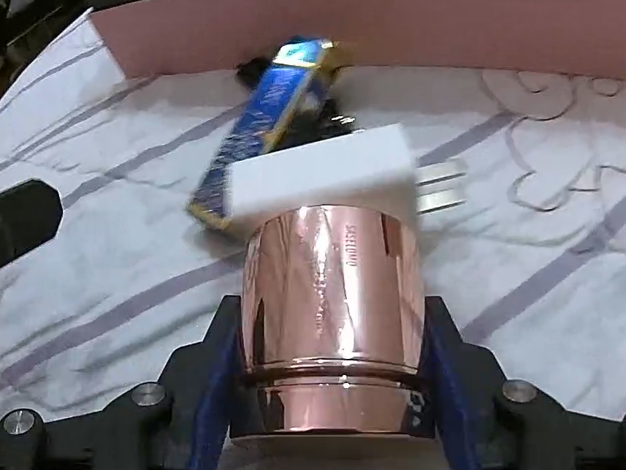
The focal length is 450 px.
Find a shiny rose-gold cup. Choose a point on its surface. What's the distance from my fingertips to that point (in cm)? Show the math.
Where the fingertips would meet: pixel (332, 320), depth ≈ 12.9 cm
Shiny rose-gold cup: pixel (331, 290), depth ≈ 9.3 cm
Ahead = object depth - fingertip depth = 9.3 - 12.9 = -3.6 cm
Right of the fingertips ≈ -0.1 cm
Down from the fingertips ≈ -1.7 cm
Straight-line distance = √(ahead² + right² + down²) = √((-3.6)² + (-0.1)² + (-1.7)²) = 4.0 cm
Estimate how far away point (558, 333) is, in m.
0.109
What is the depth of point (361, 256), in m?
0.098
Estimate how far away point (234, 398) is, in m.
0.090
